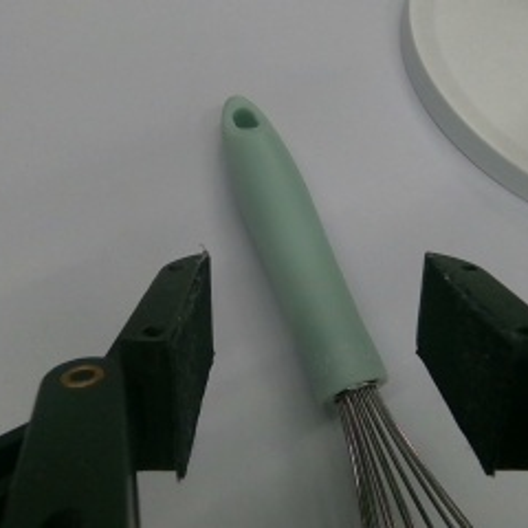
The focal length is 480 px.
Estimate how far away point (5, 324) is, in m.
0.160
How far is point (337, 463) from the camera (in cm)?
14.6
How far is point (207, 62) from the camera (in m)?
0.215
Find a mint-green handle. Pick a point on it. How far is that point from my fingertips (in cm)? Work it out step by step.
Where the fingertips would meet: pixel (307, 296), depth ~ 11.4 cm
Mint-green handle: pixel (271, 192), depth ~ 16.1 cm
Ahead = object depth - fingertip depth = 16.1 - 11.4 = 4.7 cm
Right of the fingertips ~ -0.8 cm
Down from the fingertips ~ -3.2 cm
Distance = sqrt(ahead**2 + right**2 + down**2) = sqrt(4.7**2 + (-0.8)**2 + (-3.2)**2) = 5.7 cm
